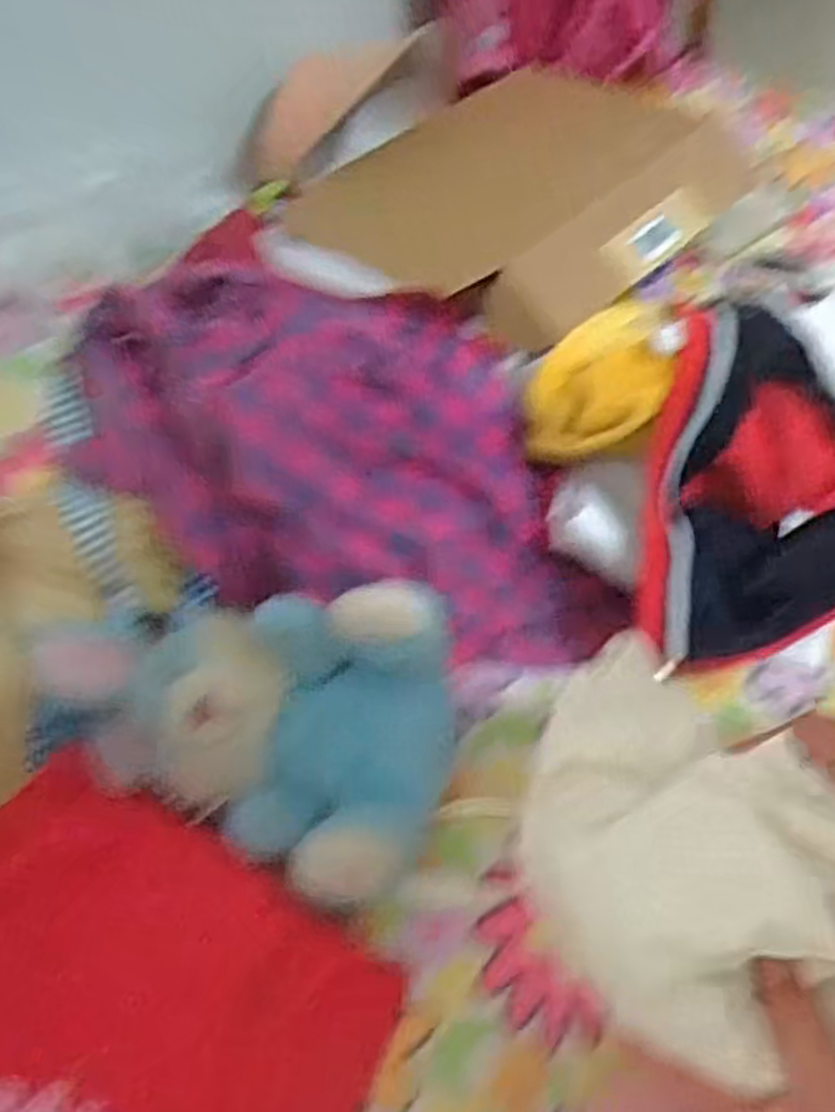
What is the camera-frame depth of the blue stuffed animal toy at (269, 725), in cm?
57.5
